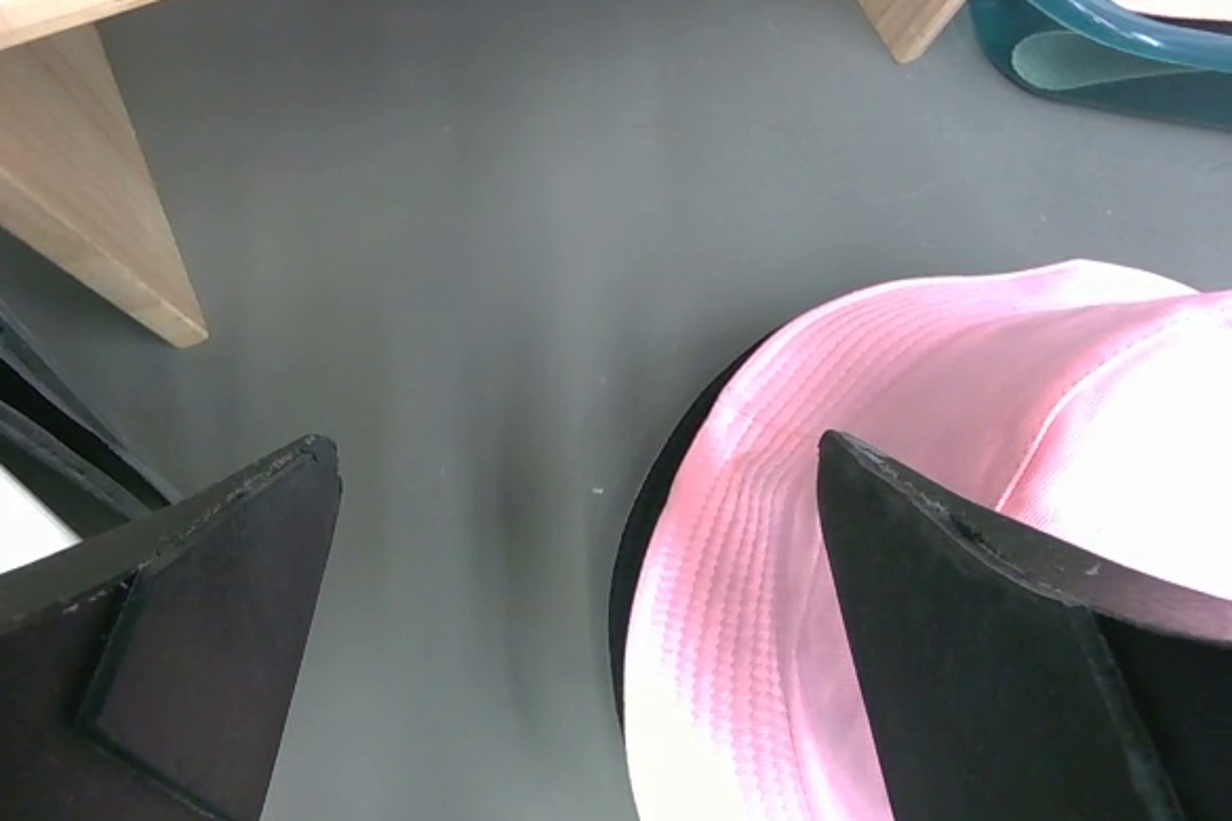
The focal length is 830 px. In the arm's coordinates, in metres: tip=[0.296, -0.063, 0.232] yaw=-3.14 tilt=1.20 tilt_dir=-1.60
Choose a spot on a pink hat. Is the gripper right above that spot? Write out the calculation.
Pink hat: at (1032, 390)
Spot straight below the gripper: (537, 554)
Gap right in the image ≈ 0.098 m
Gap up in the image ≈ 0.018 m
Image right, in the arm's axes = (cos(yaw), sin(yaw)) = (cos(-3.14), sin(-3.14)) = (-1.000, -0.002)
Image up, in the arm's axes = (-sin(yaw), cos(yaw)) = (0.002, -1.000)
Move = gap right × image right + gap up × image up = 0.098 × (-1.000, -0.002) + 0.018 × (0.002, -1.000) = (-0.098, -0.018) m
Target = tip + move = (0.296, -0.063) + (-0.098, -0.018) = (0.198, -0.081) m
Length of the move = √((-0.098)² + (-0.018)²) = 0.100 m
Lined up (within 0.02 m)? 0.100 ≥ 0.02, so no
